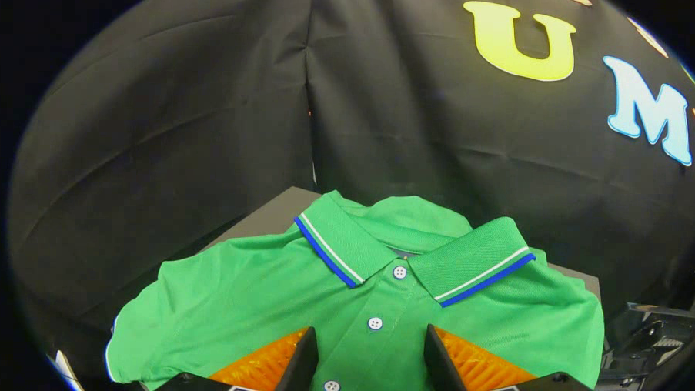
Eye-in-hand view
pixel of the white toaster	Not in the image.
